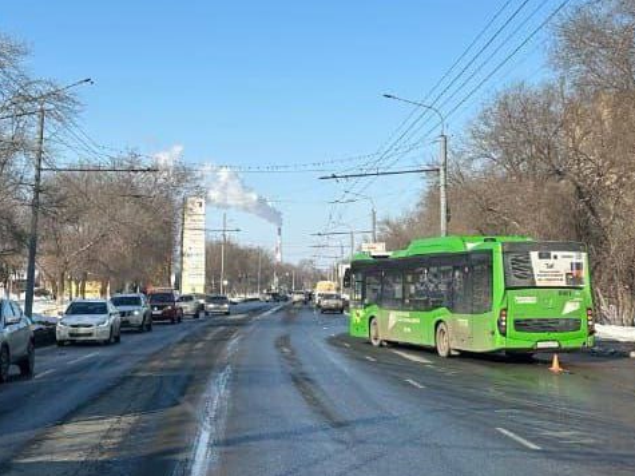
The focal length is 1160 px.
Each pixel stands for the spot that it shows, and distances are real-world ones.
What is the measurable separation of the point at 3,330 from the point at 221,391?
15.7 ft

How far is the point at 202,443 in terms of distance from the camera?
12.3 m

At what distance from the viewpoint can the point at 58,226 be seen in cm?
6116

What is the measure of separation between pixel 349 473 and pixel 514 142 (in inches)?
1666

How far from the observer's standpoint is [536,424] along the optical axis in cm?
1446

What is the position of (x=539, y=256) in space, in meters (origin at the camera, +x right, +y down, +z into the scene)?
(5.05, 0.40, 26.69)

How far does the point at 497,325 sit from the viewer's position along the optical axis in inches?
1041

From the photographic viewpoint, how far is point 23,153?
161 feet

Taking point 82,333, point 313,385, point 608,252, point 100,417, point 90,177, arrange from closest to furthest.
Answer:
point 100,417, point 313,385, point 82,333, point 608,252, point 90,177

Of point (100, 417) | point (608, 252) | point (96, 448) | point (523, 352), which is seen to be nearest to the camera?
point (96, 448)

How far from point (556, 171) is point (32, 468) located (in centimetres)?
3788

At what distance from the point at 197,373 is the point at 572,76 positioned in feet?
86.8

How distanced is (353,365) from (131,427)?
39.1 ft

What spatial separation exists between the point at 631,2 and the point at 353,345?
1719cm

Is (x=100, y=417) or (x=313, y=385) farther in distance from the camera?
(x=313, y=385)

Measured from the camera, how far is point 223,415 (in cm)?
1508

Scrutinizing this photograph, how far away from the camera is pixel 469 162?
191ft

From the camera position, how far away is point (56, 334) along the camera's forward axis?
37.3 m

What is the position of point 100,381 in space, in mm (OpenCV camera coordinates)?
(-3922, 2588, 20905)

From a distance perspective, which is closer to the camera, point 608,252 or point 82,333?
point 82,333

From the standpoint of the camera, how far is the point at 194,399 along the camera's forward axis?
17331 mm

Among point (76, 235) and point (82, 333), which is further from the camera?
point (76, 235)

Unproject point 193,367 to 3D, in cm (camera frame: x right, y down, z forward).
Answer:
(-265, 272, 2460)
